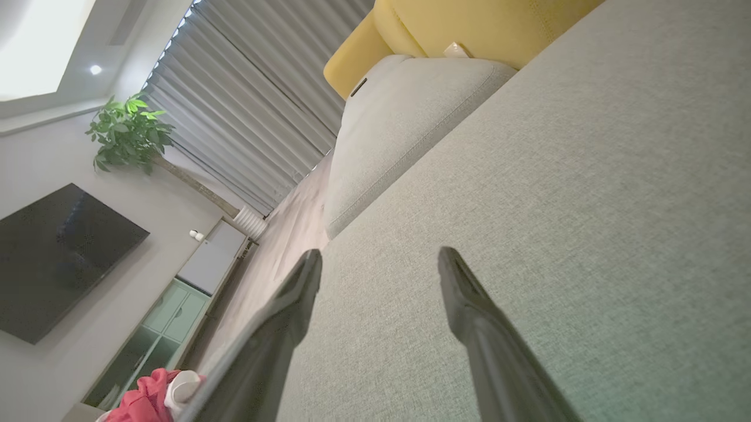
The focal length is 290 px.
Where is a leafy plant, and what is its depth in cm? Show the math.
Pixel: (126, 132)
Endpoints: (100, 169), (152, 110)
Span in the image = √((152 - 100)² + (169 - 110)²) = 79 px
Physical span ≈ 80.4 cm
Depth = focal length · physical span / span in the image = 290 · 80.4 / 79 = 295.1 cm
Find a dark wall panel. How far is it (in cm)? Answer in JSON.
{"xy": [58, 252], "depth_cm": 197.9}
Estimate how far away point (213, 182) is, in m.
3.866
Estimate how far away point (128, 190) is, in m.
2.834
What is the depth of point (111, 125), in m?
2.690
